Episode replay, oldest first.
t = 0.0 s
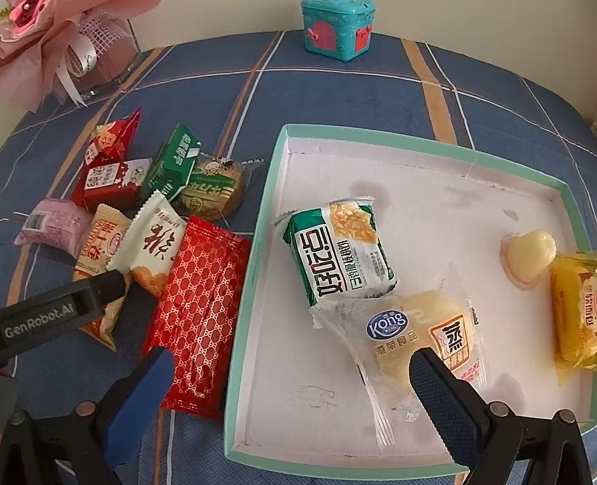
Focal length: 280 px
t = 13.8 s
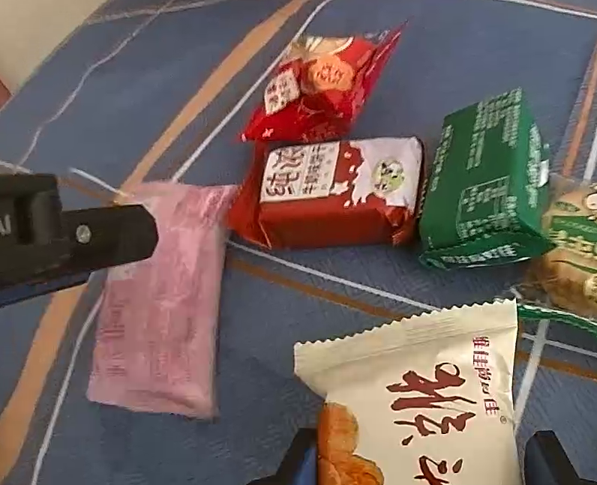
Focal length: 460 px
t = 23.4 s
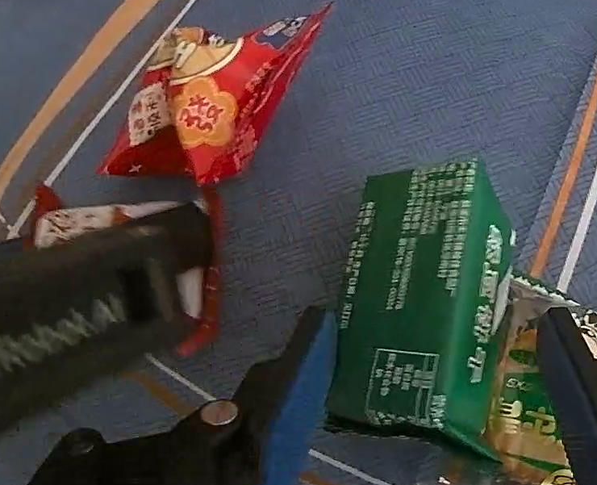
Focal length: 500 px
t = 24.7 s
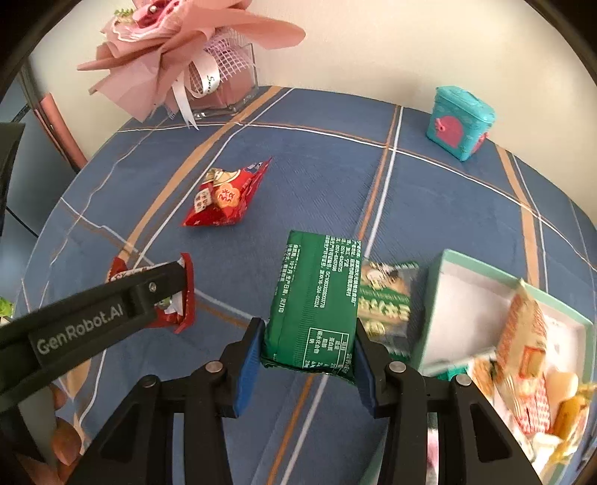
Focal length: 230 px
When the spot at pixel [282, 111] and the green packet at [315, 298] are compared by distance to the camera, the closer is the green packet at [315, 298].
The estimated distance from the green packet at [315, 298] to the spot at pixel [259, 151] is 20.8 centimetres.
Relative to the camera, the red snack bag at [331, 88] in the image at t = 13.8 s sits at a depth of 18.2 centimetres.
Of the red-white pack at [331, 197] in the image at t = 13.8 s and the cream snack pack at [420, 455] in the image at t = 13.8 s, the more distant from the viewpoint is the red-white pack.
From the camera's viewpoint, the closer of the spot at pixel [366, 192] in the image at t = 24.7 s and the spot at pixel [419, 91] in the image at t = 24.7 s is the spot at pixel [366, 192] in the image at t = 24.7 s.
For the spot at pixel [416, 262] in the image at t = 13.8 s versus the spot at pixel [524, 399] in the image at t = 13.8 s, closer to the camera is the spot at pixel [524, 399] in the image at t = 13.8 s.
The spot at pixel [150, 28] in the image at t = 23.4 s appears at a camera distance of 21.8 centimetres.
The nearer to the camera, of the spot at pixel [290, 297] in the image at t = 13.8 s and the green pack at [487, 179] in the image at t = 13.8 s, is the green pack at [487, 179] in the image at t = 13.8 s.
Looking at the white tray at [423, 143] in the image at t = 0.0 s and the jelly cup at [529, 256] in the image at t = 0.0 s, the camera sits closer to the jelly cup.
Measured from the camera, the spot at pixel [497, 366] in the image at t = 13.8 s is 10.3 centimetres away.
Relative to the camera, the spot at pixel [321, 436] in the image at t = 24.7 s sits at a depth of 12.2 centimetres.
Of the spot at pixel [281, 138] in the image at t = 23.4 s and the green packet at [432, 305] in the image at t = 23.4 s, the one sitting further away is the spot at pixel [281, 138] in the image at t = 23.4 s.
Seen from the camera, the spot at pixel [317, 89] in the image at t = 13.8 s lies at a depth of 18.3 centimetres.
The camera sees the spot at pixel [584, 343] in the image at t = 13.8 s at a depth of 13.2 centimetres.
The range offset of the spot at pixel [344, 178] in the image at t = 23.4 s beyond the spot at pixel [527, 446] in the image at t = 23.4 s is 6.0 centimetres.
